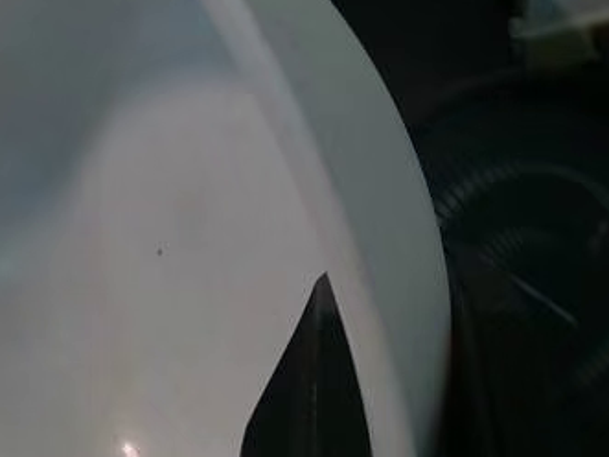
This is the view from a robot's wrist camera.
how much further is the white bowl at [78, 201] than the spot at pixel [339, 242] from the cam 9.5 centimeters
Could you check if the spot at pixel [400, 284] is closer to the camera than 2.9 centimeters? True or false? False
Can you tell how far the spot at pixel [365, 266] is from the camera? 6.1 centimeters
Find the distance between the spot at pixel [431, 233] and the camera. 8.0 centimeters
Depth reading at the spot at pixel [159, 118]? 13.4 centimeters
